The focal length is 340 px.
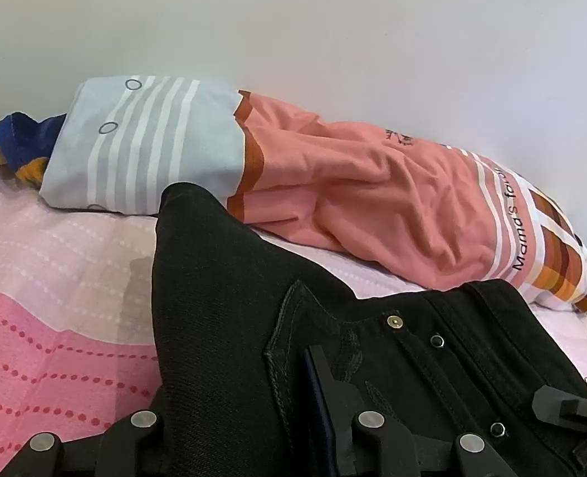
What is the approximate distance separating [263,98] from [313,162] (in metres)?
0.14

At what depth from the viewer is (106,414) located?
0.12m

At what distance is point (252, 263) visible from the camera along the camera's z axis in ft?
0.46

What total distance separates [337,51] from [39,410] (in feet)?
1.37

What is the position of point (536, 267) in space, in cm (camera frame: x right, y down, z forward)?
(30.1, 2.8, 34.4)

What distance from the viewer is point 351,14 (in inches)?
13.24

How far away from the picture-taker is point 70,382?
12.0 centimetres

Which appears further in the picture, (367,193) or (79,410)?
(367,193)

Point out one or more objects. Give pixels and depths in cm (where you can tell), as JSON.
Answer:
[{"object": "loose salmon cloth", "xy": [355, 188], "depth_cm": 29.7}, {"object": "black jeans", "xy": [231, 310]}]

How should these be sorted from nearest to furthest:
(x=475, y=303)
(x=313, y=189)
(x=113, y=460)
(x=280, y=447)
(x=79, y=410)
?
(x=113, y=460) → (x=280, y=447) → (x=79, y=410) → (x=475, y=303) → (x=313, y=189)

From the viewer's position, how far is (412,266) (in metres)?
0.32

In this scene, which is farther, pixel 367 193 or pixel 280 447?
pixel 367 193

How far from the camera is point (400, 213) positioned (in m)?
0.30

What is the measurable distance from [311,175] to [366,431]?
0.23 m

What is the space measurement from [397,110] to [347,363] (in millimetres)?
350

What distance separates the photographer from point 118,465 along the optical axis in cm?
5.4

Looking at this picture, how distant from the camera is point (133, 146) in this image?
0.737 ft

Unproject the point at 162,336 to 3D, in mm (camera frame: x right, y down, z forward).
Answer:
(-41, 31, 99)
